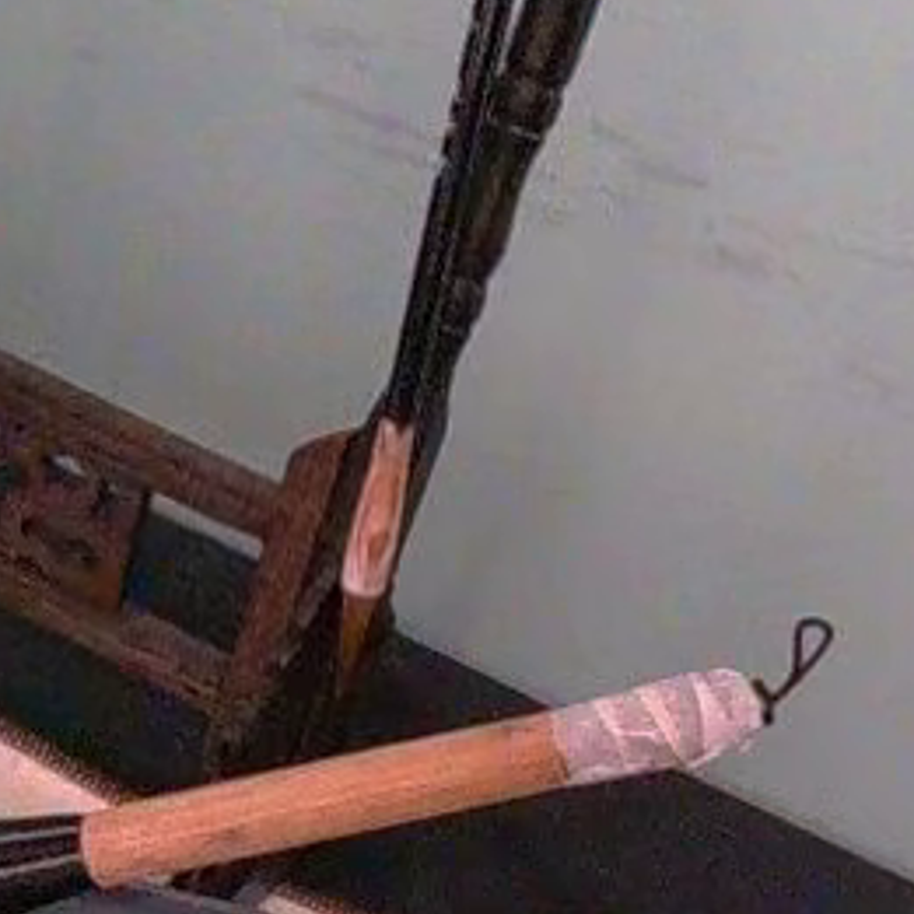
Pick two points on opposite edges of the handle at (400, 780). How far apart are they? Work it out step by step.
Actual size ≈ 11.5 cm
Endpoints: (83, 846), (759, 706)
Size in the image = √((759 − 83)² + (846 − 706)²) = 690 px
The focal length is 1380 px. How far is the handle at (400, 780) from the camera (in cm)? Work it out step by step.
Distance = focal length × actual size ÷ size in the image = 1380 × 11.5 ÷ 690 = 23.0 cm
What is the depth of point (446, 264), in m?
0.263
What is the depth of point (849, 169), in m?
0.399
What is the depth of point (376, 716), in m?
0.437
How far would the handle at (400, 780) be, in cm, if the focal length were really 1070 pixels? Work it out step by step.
Distance = focal length × actual size ÷ size in the image = 1070 × 11.5 ÷ 690 = 17.8 cm
